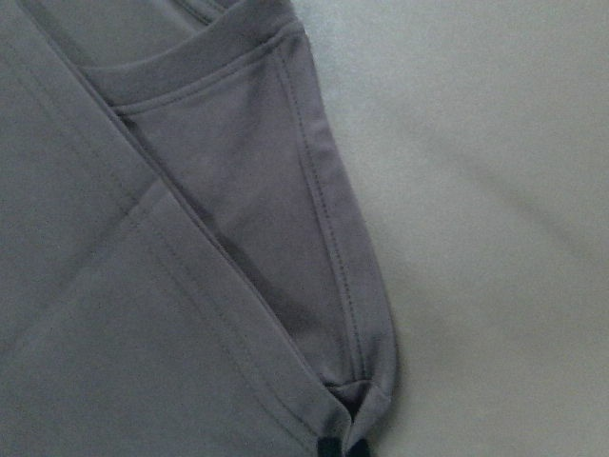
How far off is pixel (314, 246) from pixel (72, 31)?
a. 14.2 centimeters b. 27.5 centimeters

a. 14.2 centimeters

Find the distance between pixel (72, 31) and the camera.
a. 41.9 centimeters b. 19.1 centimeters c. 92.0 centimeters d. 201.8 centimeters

b. 19.1 centimeters

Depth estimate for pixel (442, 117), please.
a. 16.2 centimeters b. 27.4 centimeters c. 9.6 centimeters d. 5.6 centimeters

a. 16.2 centimeters

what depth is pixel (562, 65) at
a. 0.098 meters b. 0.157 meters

b. 0.157 meters

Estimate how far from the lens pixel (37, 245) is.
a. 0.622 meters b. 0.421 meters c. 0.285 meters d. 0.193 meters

d. 0.193 meters

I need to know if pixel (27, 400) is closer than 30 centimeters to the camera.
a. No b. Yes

b. Yes

